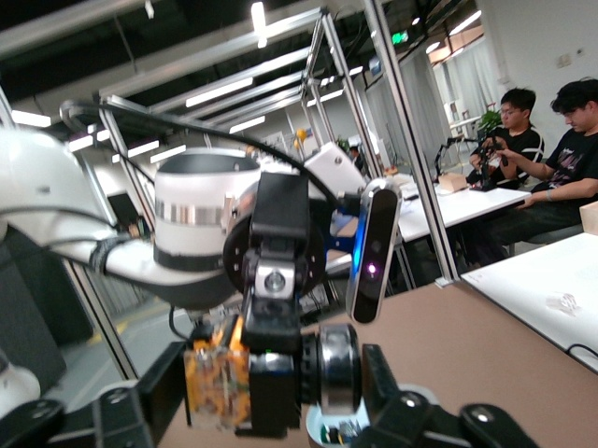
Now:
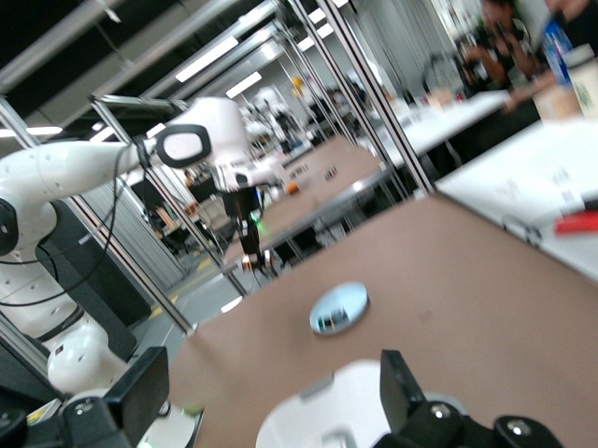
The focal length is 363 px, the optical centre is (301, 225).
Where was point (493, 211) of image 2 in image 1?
[549, 326]
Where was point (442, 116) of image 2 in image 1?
[451, 196]
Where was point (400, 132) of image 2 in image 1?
[435, 208]
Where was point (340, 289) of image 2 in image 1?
hidden
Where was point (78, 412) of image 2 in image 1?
on the gripper
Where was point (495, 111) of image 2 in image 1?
[511, 206]
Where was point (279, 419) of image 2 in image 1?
out of view
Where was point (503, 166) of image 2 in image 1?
[547, 272]
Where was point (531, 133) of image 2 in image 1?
[572, 241]
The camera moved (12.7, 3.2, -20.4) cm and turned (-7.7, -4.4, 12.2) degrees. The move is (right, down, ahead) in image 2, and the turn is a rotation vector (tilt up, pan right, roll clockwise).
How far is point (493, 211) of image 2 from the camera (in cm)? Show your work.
In image 1: (549, 326)
Lens distortion: small
Corrected for the turn = (549, 326) rotated by (7.7, 4.4, -12.2) degrees = (598, 221)
Parallax in x = 598 - 493 = 105 px
Pixels from centre = 598 - 301 = 297 px
Depth = (focal length · move right - pixels from centre · move ahead) / parallax = (363 · 12.7 - 297 · (-20.4)) / 105 = (4610.1 - (-6058.8)) / 105 = 10668.9 / 105 = 101.6 cm
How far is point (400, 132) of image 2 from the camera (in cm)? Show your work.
In image 1: (435, 208)
Lens distortion: small
Corrected for the turn = (435, 208) rotated by (7.7, 4.4, -12.2) degrees = (458, 125)
Parallax in x = 458 - 400 = 58 px
Pixels from centre = 458 - 301 = 157 px
Depth = (focal length · move right - pixels from centre · move ahead) / parallax = (363 · 12.7 - 157 · (-20.4)) / 58 = (4610.1 - (-3202.8)) / 58 = 7812.9 / 58 = 134.7 cm
